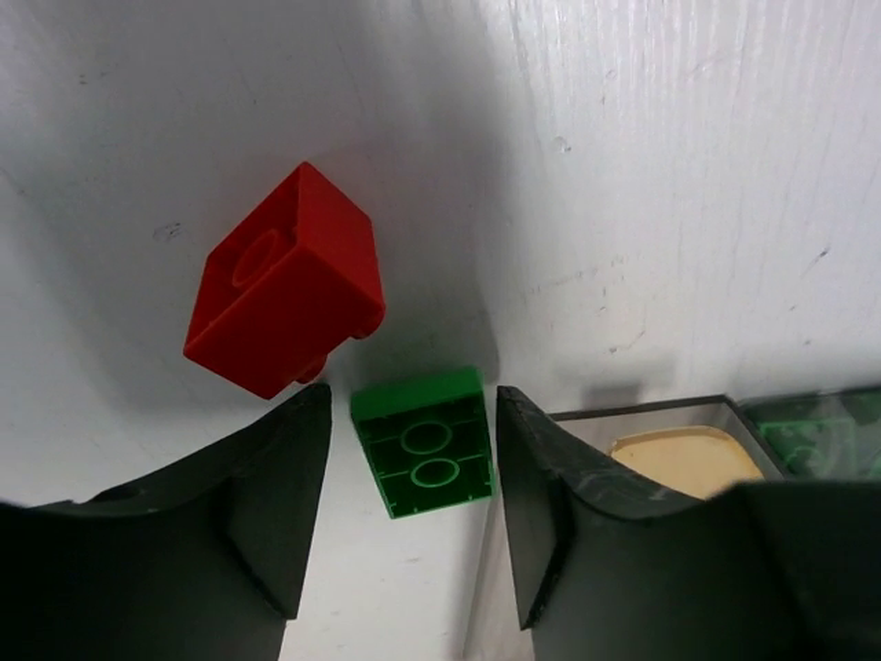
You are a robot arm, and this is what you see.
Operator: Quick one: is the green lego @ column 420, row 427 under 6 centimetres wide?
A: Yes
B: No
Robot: A
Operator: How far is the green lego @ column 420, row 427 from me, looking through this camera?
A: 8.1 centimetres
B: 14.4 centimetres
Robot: B
